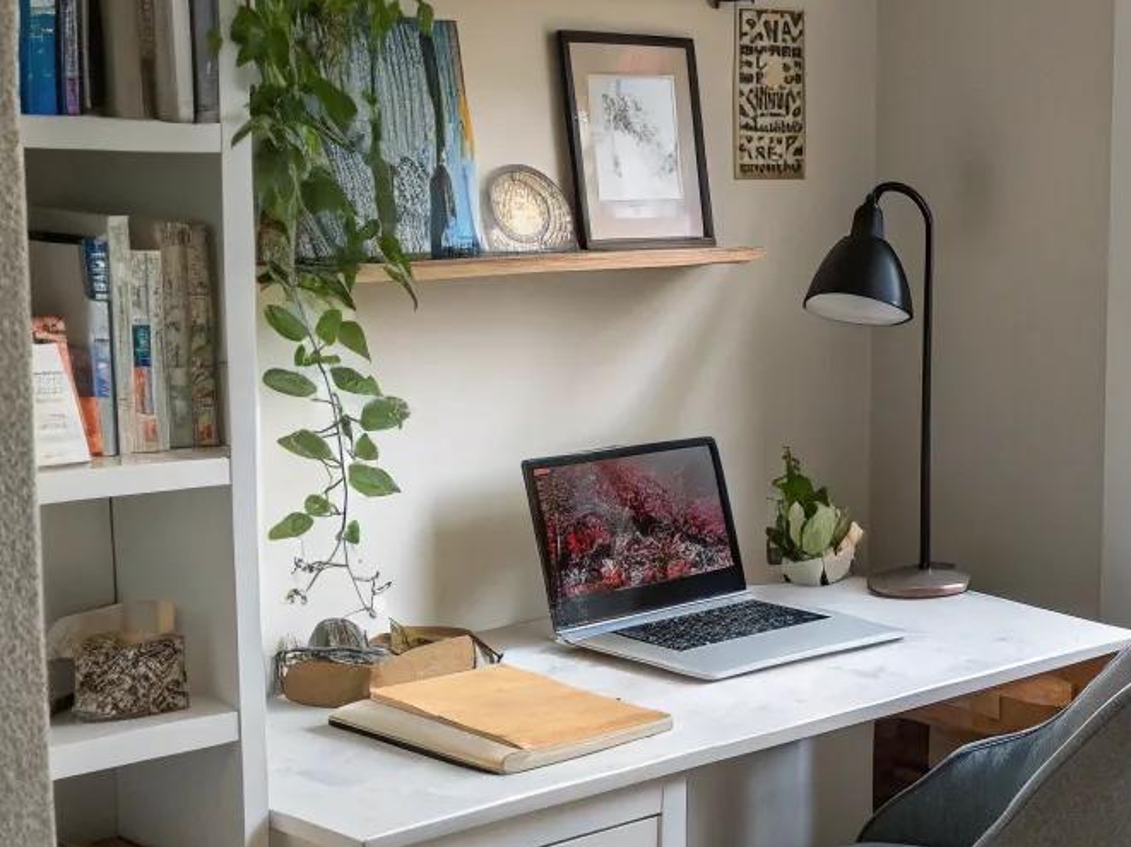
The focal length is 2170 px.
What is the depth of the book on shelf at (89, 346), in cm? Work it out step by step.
Edges: (81, 229), (92, 457)
Actual size ≈ 22.1 cm
Size in pixels = sqrt((92 - 81)^2 + (457 - 229)^2) = 228 px
Depth = focal length * actual size / size in pixels = 2170 * 22.1 / 228 = 210.3 cm
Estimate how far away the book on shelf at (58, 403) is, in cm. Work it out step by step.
Edges: (50, 320), (62, 469)
Actual size ≈ 14.2 cm
Size in pixels = sqrt((62 - 50)^2 + (469 - 320)^2) = 149 px
Depth = focal length * actual size / size in pixels = 2170 * 14.2 / 149 = 206.8 cm
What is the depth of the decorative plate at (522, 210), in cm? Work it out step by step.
Edges: (479, 209), (571, 210)
Actual size ≈ 12.4 cm
Size in pixels = sqrt((571 - 479)^2 + (210 - 209)^2) = 92 px
Depth = focal length * actual size / size in pixels = 2170 * 12.4 / 92 = 292.5 cm
